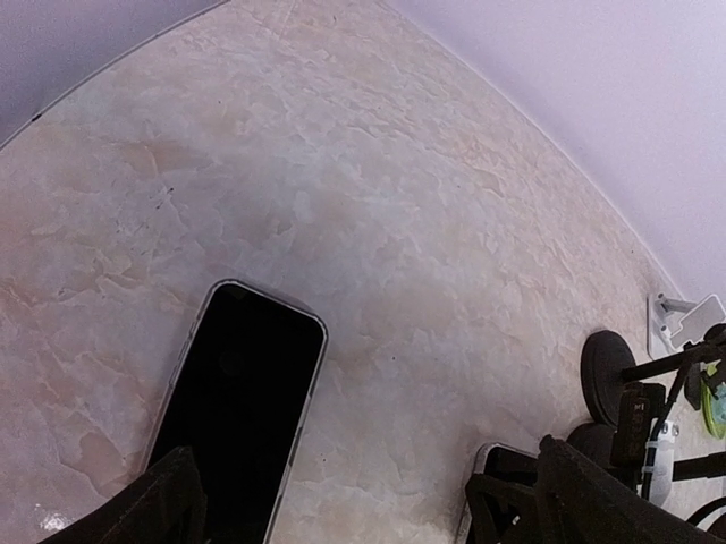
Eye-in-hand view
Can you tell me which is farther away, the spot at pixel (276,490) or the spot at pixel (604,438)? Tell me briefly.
Probably the spot at pixel (604,438).
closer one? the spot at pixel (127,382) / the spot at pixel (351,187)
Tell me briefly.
It's the spot at pixel (127,382).
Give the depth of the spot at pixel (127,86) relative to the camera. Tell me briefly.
Close to 9.6 inches.
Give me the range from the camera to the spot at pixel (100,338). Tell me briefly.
About 7.2 inches.
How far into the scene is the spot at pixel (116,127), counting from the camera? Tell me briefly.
I'd say 9.1 inches.
